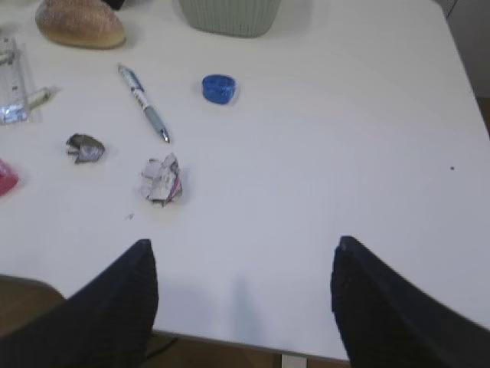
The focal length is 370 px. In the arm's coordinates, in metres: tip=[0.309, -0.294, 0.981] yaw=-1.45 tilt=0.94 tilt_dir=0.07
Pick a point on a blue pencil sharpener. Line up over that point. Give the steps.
Blue pencil sharpener: at (218, 87)
Going straight down, the gripper lands at: (222, 329)
Error right in the image ≈ -0.007 m
Error up in the image ≈ 0.273 m
Image right, in the arm's axes = (cos(yaw), sin(yaw)) = (cos(-1.45), sin(-1.45)) = (0.121, -0.993)
Image up, in the arm's axes = (-sin(yaw), cos(yaw)) = (0.993, 0.121)
Move = error right * image right + error up * image up = -0.007 * (0.121, -0.993) + 0.273 * (0.993, 0.121) = (0.270, 0.040) m
New position = tip + move = (0.309, -0.294) + (0.270, 0.040) = (0.579, -0.254) m
Length of the move = sqrt(0.270^2 + 0.040^2) = 0.273 m
Lined up already (within 0.02 m)? 0.273 >= 0.02, so no
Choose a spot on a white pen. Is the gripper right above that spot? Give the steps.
White pen: at (126, 73)
Going straight down, the gripper lands at: (222, 329)
Error right in the image ≈ -0.120 m
Error up in the image ≈ 0.299 m
Image right, in the arm's axes = (cos(yaw), sin(yaw)) = (cos(-1.45), sin(-1.45)) = (0.121, -0.993)
Image up, in the arm's axes = (-sin(yaw), cos(yaw)) = (0.993, 0.121)
Move = error right * image right + error up * image up = -0.120 * (0.121, -0.993) + 0.299 * (0.993, 0.121) = (0.282, 0.155) m
New position = tip + move = (0.309, -0.294) + (0.282, 0.155) = (0.591, -0.139) m
Length of the move = sqrt(0.282^2 + 0.155^2) = 0.322 m
Lined up (within 0.02 m)? 0.322 >= 0.02, so no
